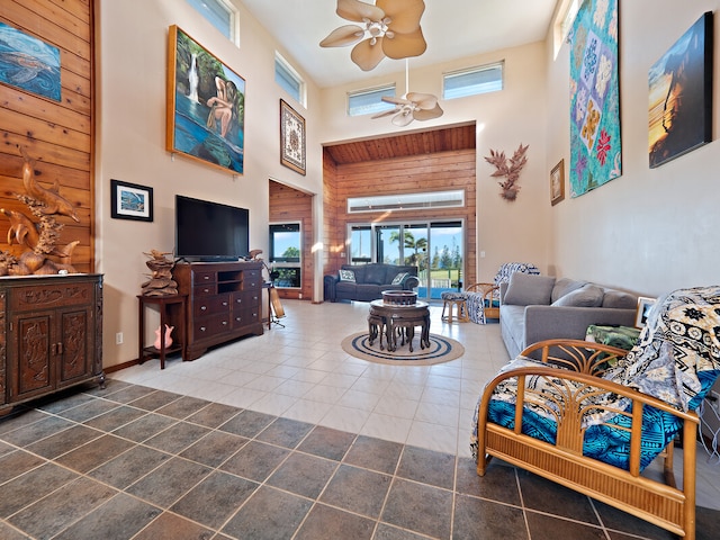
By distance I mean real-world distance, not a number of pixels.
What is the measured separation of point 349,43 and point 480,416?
3938 millimetres

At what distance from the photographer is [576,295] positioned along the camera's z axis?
2.63 m

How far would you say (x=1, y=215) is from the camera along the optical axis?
2.40m

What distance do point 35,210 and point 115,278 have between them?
91 cm

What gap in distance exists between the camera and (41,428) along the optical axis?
2.04m

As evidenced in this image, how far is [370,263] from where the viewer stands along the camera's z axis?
26.5 ft

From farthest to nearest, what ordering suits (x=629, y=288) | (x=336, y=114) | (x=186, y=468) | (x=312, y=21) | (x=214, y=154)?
(x=336, y=114) → (x=312, y=21) → (x=214, y=154) → (x=629, y=288) → (x=186, y=468)

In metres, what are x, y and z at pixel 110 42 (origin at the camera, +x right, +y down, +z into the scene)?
(-2.46, -2.25, 3.04)

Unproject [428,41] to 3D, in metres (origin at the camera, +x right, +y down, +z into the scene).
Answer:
(1.27, -4.28, 5.74)

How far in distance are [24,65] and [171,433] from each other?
3.15 m

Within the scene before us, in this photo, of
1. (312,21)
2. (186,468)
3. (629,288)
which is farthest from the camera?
(312,21)

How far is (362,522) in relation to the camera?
131cm

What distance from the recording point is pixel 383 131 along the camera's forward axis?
691cm

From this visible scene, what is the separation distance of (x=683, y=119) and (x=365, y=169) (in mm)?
7058

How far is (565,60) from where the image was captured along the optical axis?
15.2 feet

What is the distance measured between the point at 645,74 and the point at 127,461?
4501 millimetres

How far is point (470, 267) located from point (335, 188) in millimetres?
4267

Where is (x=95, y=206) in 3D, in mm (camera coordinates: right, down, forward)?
(-2544, -610, 2949)

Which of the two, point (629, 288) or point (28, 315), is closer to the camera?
point (28, 315)

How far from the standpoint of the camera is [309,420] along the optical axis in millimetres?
2156

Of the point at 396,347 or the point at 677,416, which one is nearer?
the point at 677,416

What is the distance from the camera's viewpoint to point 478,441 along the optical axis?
160 cm

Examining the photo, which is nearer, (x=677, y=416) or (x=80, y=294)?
(x=677, y=416)
